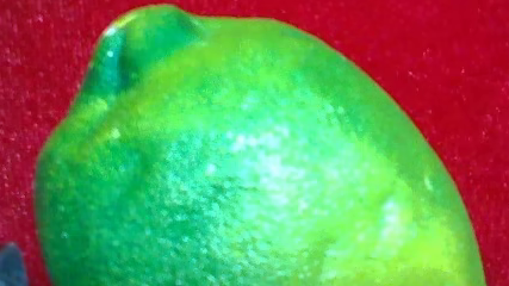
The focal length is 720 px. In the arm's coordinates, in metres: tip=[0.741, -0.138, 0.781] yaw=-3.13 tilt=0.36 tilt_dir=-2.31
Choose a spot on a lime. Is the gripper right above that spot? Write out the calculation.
Lime: pixel (258, 200)
Going straight down, the gripper lands at: (315, 267)
Gap right in the picture ≈ -0.016 m
Gap up in the picture ≈ 0.019 m
Picture right, in the arm's axes = (cos(yaw), sin(yaw)) = (cos(-3.13), sin(-3.13)) = (-1.000, -0.012)
Picture up, in the arm's axes = (-sin(yaw), cos(yaw)) = (0.012, -1.000)
Move = gap right × picture right + gap up × picture up = -0.016 × (-1.000, -0.012) + 0.019 × (0.012, -1.000) = (0.016, -0.019) m
Target = tip + move = (0.741, -0.138) + (0.016, -0.019) = (0.757, -0.157) m
Distance to move = √(0.016² + (-0.019)²) = 0.025 m
Lined up (within 0.02 m)? 0.025 ≥ 0.02, so no
